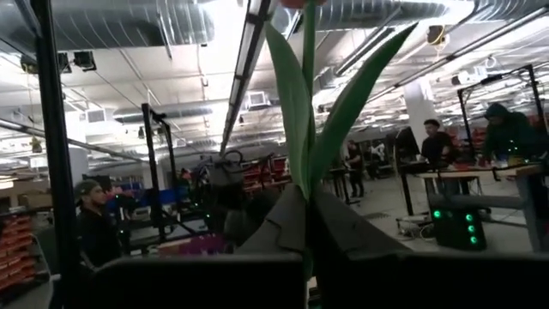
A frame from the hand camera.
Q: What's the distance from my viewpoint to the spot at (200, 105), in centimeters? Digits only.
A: 511.4
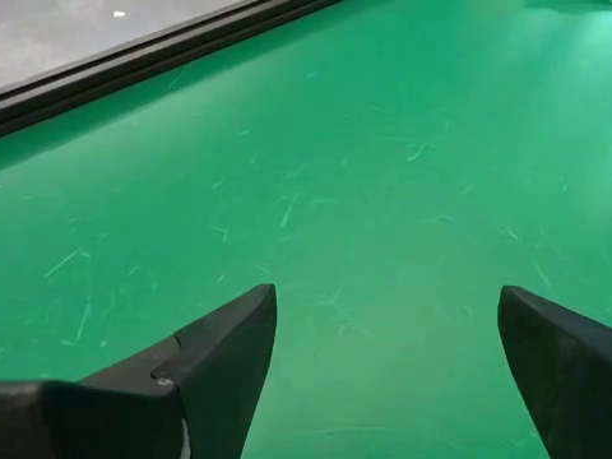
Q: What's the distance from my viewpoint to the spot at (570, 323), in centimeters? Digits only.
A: 7.5
